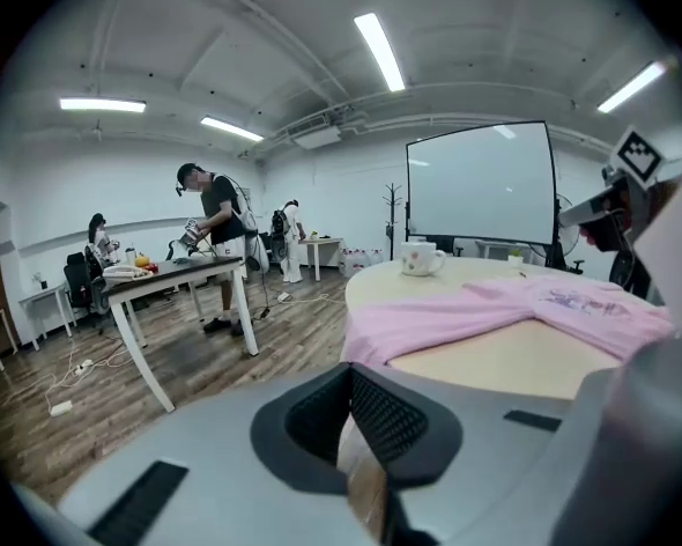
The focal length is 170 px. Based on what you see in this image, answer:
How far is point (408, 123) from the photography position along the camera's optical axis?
2.27 metres

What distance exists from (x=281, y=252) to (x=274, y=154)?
3.36 m

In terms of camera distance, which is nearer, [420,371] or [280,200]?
[420,371]

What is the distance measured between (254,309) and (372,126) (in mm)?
3457

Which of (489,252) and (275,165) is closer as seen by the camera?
(489,252)

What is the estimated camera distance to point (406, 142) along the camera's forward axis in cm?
275.1

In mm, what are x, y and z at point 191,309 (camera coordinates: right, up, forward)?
(-2138, -506, 2021)

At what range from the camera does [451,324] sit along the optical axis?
221mm

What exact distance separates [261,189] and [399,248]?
13.738 feet

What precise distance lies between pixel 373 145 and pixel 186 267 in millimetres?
3732

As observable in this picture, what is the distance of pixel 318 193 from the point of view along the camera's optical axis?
3.86 m

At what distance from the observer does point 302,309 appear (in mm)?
2025

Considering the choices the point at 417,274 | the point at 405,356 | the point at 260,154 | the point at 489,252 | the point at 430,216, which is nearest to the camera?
the point at 405,356

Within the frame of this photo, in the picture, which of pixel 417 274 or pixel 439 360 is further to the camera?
pixel 417 274

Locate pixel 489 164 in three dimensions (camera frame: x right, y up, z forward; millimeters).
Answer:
(1090, 812, 926)

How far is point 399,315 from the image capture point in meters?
0.26

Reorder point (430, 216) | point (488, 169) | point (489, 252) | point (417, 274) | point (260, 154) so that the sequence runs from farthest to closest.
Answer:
point (260, 154) > point (489, 252) > point (430, 216) > point (488, 169) > point (417, 274)

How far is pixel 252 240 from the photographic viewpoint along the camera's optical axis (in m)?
1.52

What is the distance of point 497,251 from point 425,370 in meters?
3.56

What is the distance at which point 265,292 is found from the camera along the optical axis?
267.7 centimetres

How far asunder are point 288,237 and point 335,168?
1.95 m

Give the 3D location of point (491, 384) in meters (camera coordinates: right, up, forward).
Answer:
(0.138, -0.102, 0.111)

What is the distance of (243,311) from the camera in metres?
1.10
